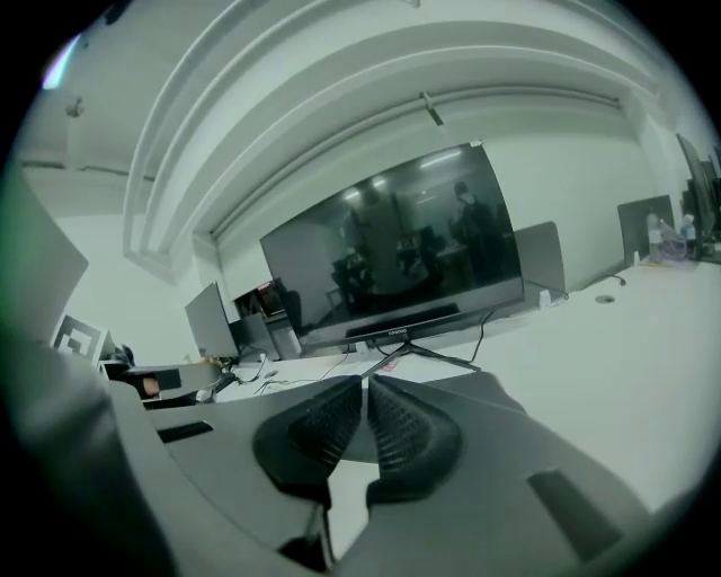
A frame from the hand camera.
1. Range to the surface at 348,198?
~0.368 m
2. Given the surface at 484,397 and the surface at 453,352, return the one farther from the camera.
the surface at 453,352
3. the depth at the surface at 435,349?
~0.457 m
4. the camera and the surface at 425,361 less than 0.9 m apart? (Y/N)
Y
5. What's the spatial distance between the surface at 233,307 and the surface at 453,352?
~1.591 m
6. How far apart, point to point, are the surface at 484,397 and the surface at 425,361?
~0.190 m
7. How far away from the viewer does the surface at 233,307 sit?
~1.259 m
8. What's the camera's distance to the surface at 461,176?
~0.292 m
